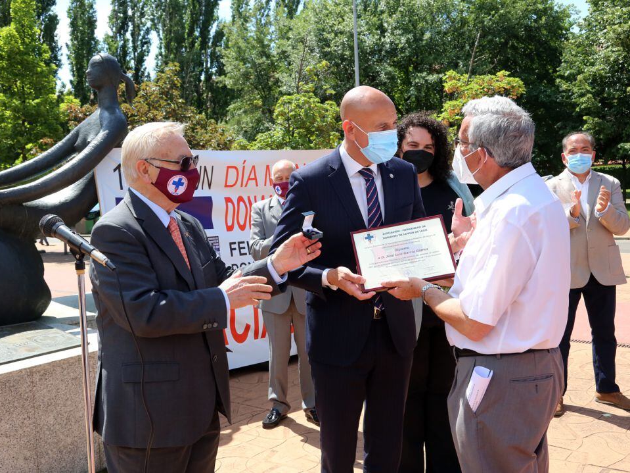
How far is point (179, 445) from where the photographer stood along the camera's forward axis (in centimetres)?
219

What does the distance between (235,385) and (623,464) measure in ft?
11.8

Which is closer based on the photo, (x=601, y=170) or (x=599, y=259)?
(x=599, y=259)

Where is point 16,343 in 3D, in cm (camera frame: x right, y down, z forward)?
(-199, 71, 369)

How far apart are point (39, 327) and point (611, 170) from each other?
4187cm

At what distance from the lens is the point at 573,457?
3.95 metres

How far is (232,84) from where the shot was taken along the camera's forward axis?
33.9 m

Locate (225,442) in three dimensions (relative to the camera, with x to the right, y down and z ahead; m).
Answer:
(-0.71, 1.64, 4.43)

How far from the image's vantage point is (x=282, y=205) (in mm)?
5117

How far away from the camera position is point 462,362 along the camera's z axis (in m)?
2.21

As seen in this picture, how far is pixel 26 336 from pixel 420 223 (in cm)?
286

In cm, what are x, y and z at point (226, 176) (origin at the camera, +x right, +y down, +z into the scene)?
(-101, -68, 636)

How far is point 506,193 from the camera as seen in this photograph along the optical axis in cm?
207

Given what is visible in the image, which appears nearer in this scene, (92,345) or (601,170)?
(92,345)

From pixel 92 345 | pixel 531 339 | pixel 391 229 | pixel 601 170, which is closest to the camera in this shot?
pixel 531 339

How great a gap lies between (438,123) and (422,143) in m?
0.27

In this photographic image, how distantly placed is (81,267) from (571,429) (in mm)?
3947

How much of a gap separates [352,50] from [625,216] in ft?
87.7

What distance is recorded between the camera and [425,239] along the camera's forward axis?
2.54 m

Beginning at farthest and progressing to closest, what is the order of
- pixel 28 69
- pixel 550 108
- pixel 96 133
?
pixel 550 108
pixel 28 69
pixel 96 133

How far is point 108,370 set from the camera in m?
2.21

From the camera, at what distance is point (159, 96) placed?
15.1 meters

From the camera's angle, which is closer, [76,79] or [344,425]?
[344,425]
